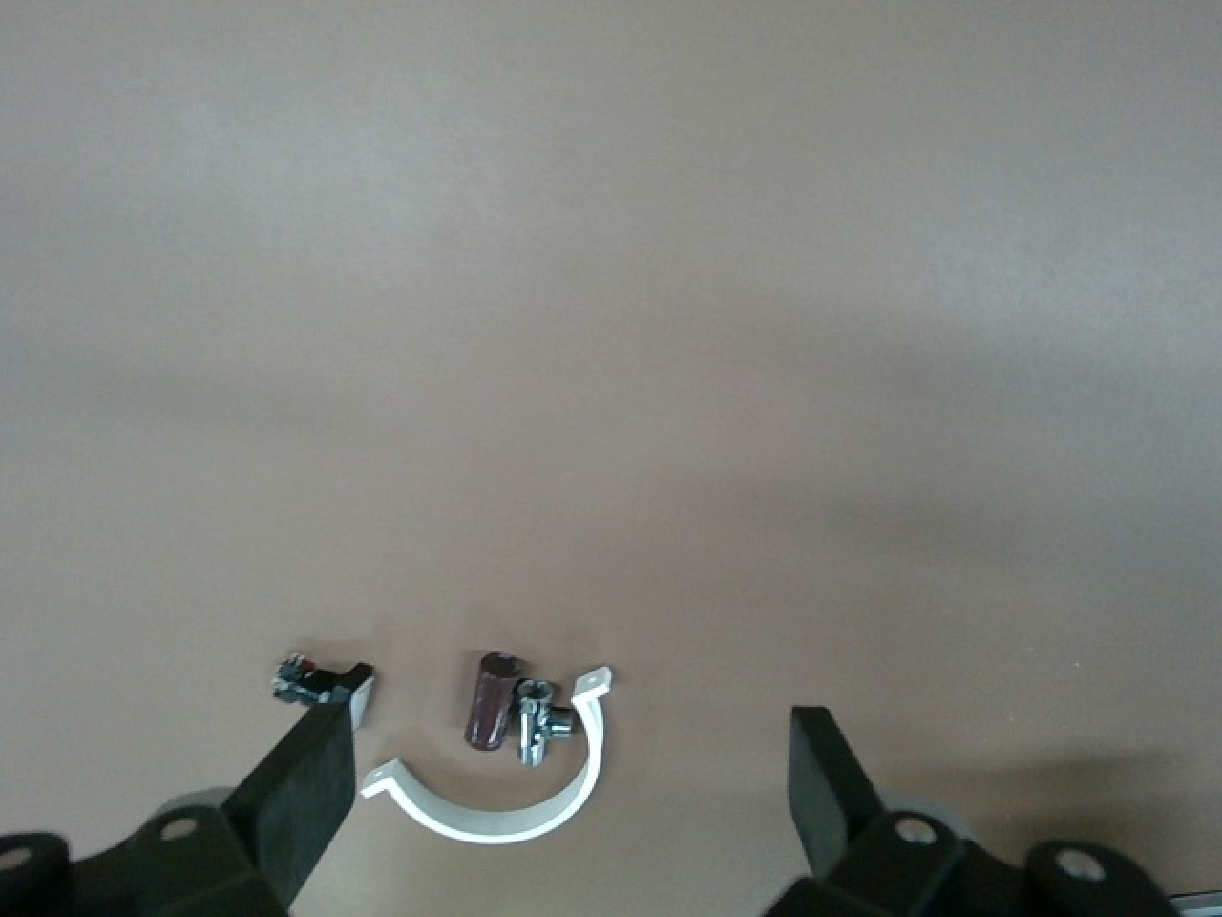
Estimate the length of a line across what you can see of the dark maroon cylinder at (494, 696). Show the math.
Actual size: about 6.6 cm
Edge pixels: (484, 749), (504, 653)
Size in pixels = sqrt((504 - 484)^2 + (749 - 653)^2) = 98 px
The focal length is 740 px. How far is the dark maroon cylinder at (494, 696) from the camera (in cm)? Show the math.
Distance = focal length * actual size / size in pixels = 740 * 6.6 / 98 = 49.8 cm
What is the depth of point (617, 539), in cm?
48.9
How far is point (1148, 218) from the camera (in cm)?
42.7
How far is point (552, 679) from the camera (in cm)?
51.9
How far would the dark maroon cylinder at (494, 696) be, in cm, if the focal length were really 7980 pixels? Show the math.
Distance = focal length * actual size / size in pixels = 7980 * 6.6 / 98 = 537.4 cm
